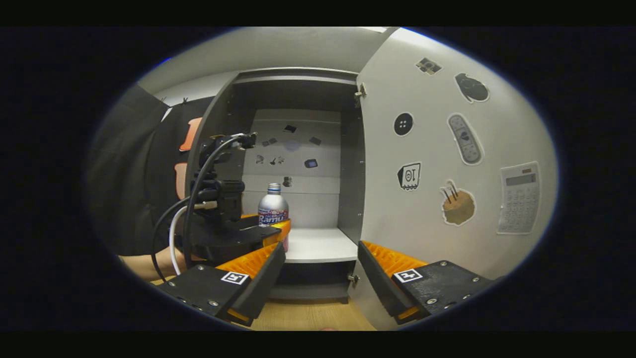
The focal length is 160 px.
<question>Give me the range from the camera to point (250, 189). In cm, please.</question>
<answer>59.2</answer>
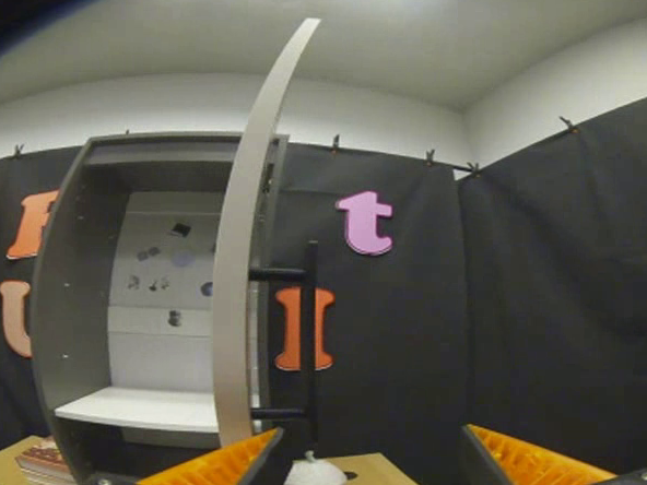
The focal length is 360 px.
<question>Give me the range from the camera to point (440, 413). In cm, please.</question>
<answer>100.2</answer>
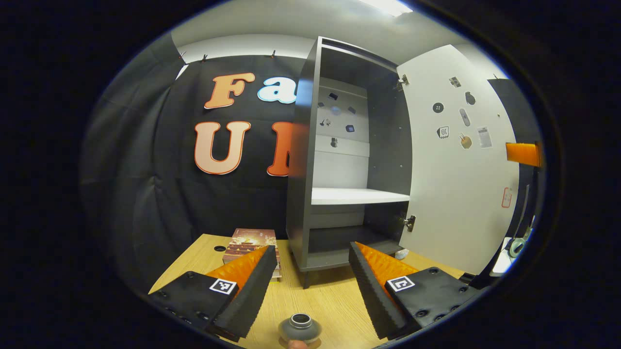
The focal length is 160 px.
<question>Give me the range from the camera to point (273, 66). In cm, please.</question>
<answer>36.5</answer>
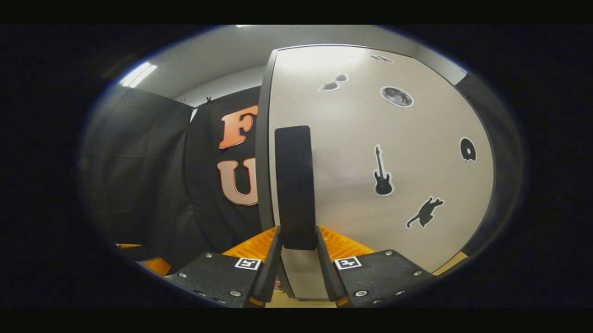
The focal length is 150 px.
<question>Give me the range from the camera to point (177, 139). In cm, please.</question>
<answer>52.9</answer>
